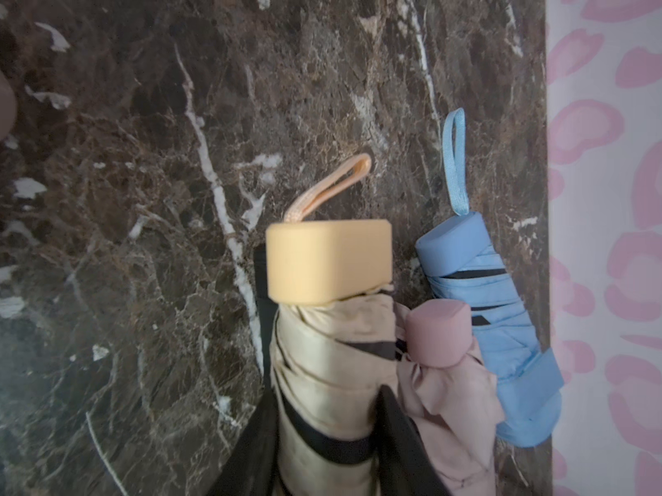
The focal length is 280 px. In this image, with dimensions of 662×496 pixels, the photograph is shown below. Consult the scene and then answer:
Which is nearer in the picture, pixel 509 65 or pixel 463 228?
pixel 463 228

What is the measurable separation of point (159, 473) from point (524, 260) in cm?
31.3

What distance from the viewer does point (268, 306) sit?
0.148 metres

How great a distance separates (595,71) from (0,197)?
45.9 centimetres

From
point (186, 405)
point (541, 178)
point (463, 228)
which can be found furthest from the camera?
point (541, 178)

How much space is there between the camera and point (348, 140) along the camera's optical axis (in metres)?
0.182

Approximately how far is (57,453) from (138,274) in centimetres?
7.7

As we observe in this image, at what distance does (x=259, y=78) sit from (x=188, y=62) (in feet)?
0.120

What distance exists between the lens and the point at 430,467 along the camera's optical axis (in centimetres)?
6.6

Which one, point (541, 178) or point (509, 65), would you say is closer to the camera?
point (509, 65)

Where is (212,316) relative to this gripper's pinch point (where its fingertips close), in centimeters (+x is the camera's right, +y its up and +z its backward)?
(-6.1, 1.8, -4.6)

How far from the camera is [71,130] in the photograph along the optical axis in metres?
0.114

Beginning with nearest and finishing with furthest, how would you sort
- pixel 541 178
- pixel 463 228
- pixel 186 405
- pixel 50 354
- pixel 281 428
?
pixel 281 428 < pixel 50 354 < pixel 186 405 < pixel 463 228 < pixel 541 178

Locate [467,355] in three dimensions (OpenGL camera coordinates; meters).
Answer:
(0.075, -0.055, -0.158)

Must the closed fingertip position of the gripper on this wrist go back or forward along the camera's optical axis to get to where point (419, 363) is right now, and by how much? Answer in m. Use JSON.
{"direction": "forward", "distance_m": 0.054}

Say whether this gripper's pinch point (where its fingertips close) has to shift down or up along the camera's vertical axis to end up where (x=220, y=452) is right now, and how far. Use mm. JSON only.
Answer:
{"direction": "down", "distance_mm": 49}

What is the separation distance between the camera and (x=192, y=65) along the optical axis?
0.138m

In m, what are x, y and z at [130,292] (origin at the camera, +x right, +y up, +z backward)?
(-0.094, -0.020, -0.124)

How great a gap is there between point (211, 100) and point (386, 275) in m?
0.125

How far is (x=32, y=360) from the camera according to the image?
0.351ft

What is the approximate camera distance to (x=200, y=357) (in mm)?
138

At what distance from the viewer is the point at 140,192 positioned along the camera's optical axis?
0.126 meters

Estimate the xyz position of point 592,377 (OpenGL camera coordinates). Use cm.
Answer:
(26.2, -12.3, -29.8)

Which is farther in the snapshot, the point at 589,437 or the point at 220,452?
the point at 589,437

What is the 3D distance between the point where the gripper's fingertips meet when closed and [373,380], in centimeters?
2.3

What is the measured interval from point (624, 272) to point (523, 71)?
19.9 cm

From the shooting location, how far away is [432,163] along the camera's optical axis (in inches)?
8.59
